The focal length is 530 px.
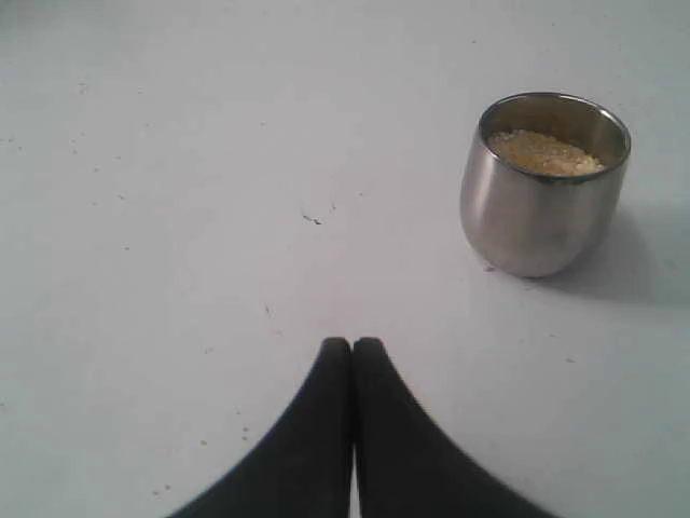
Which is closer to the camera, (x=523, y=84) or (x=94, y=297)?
(x=94, y=297)

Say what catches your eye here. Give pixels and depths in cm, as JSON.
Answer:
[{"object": "cup", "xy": [542, 185], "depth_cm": 22.2}]

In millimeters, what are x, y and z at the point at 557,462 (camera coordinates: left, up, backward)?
(-85, -90, -213)

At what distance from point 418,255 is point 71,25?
0.442 metres

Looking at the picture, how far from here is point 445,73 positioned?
16.63 inches

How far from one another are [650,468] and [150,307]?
0.776 ft

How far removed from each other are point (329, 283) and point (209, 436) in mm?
96

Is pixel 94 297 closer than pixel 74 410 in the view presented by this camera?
No

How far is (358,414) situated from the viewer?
88 millimetres

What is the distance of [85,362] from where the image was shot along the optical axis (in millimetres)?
255

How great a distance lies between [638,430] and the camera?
0.724 feet

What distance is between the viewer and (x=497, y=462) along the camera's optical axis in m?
0.214

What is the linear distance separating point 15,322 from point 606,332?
29.1 cm

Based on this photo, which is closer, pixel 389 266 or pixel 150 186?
pixel 389 266

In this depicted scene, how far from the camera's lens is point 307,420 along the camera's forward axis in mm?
82

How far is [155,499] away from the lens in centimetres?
21.1

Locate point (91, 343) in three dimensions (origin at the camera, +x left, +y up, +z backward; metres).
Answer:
(0.123, -0.053, -0.262)

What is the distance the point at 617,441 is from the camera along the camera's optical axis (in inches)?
8.56
